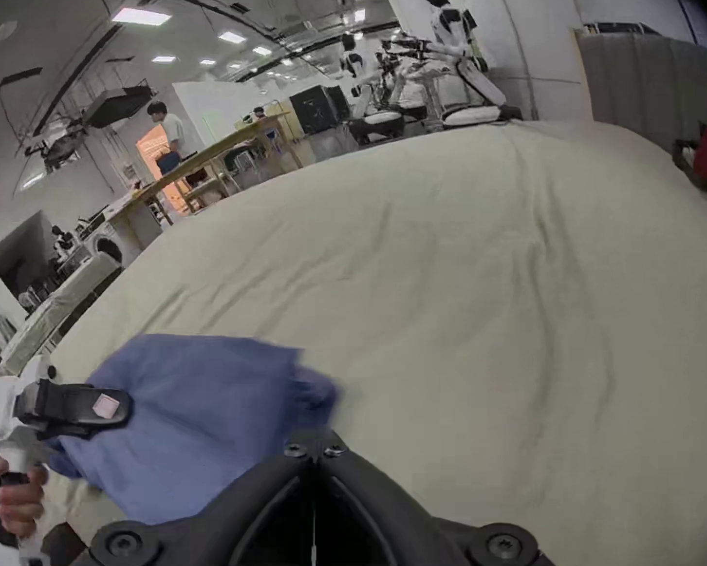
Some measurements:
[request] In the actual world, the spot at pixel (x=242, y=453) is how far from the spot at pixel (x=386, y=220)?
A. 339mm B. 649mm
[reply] A.
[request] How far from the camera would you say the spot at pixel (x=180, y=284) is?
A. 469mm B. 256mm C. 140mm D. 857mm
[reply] A.
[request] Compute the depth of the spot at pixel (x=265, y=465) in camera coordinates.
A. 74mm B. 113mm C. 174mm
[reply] A.
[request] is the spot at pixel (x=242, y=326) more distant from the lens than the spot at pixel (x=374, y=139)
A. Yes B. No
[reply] B.
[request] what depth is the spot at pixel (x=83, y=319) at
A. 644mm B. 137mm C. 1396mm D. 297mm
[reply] A.
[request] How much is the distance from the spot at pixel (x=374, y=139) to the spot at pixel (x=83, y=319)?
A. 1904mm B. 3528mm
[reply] B.
